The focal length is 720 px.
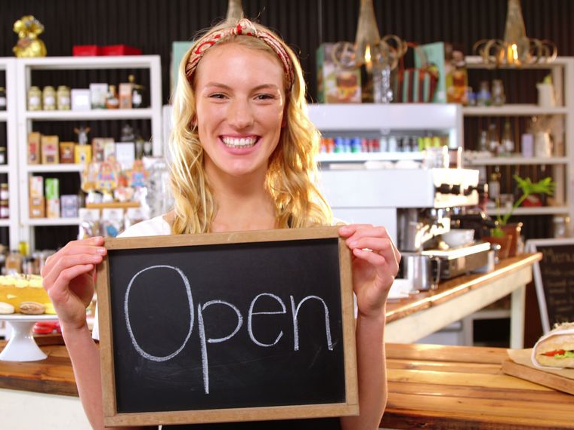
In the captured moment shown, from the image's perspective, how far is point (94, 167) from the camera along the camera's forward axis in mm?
3744

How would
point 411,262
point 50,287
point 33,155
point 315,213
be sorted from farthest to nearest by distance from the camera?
point 33,155 > point 411,262 > point 315,213 > point 50,287

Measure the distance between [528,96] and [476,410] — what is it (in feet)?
17.2

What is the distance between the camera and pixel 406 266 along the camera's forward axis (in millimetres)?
3189

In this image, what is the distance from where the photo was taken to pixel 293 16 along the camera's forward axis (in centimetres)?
601

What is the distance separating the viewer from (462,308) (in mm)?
3262

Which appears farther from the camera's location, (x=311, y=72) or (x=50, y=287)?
(x=311, y=72)

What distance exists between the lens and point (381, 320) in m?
1.32

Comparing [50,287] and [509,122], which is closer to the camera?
[50,287]

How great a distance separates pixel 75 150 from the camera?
537cm

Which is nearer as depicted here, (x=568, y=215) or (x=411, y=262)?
(x=411, y=262)

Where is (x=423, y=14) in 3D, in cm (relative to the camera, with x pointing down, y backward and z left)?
(-169, -613, -115)

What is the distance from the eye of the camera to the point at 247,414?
3.89ft

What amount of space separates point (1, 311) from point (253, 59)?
48.9 inches

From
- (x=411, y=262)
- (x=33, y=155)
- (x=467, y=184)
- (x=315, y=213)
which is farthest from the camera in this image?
(x=33, y=155)

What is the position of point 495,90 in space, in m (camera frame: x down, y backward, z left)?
(-1.00, -5.88, -1.68)

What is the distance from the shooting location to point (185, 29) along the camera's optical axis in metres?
5.91

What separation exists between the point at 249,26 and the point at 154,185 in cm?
206

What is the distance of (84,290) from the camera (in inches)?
50.0

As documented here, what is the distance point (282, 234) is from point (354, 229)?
0.39 ft

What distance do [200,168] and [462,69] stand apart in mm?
4527

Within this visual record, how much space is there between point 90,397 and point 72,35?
5.04 meters

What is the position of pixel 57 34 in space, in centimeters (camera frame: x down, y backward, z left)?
(-146, -578, 186)
